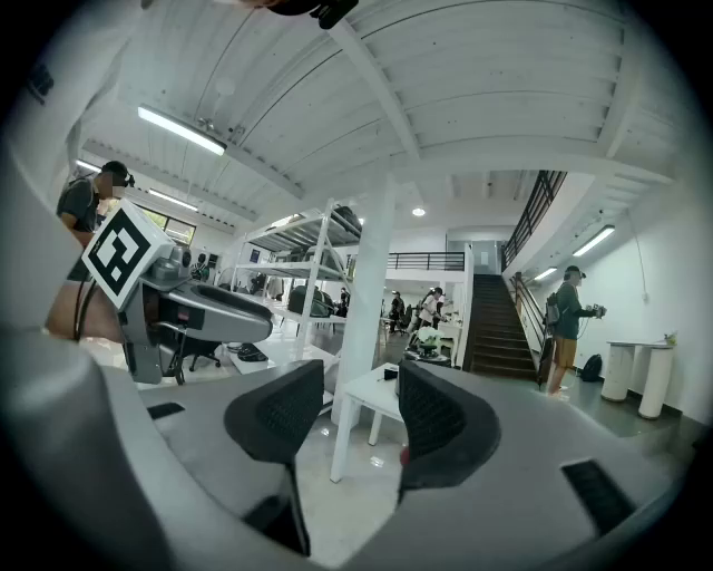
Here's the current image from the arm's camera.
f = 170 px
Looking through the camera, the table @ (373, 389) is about 823 millimeters away.
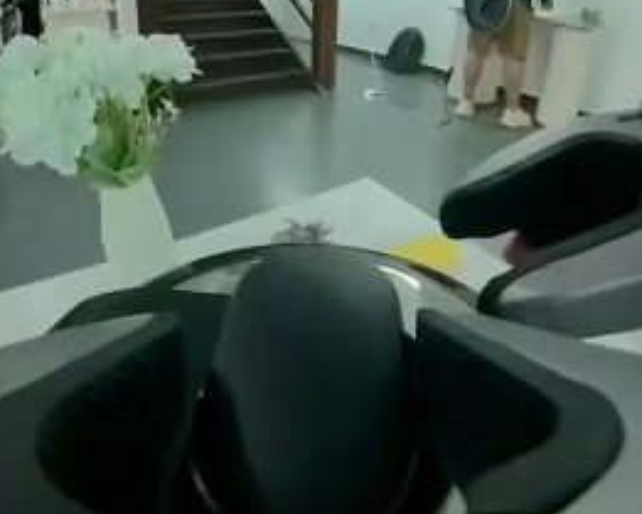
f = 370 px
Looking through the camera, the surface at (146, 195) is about 330 millimeters away.
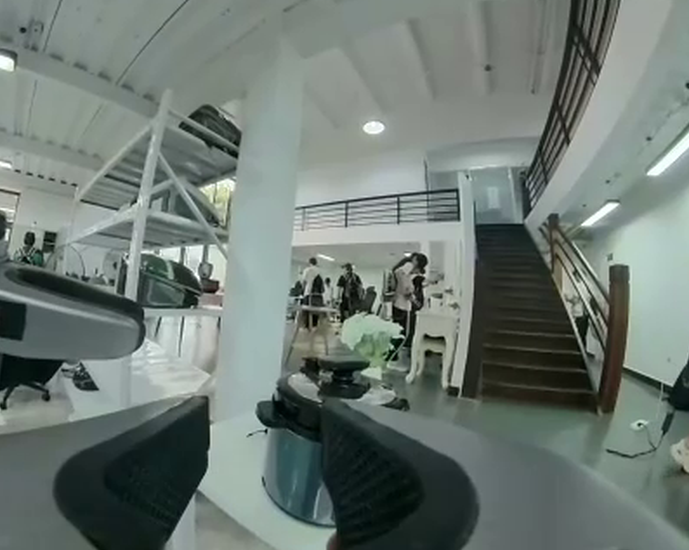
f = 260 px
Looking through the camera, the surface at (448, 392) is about 2576 millimeters away.
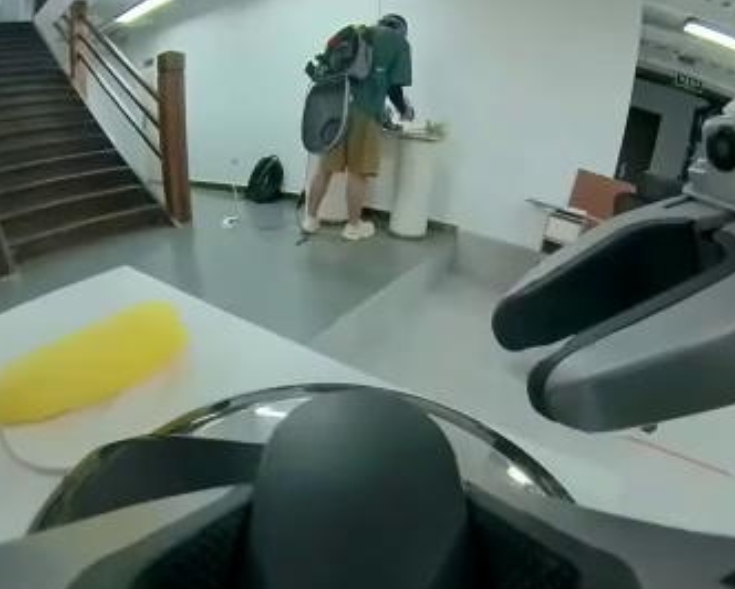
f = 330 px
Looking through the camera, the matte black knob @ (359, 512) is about 83 millimeters away.
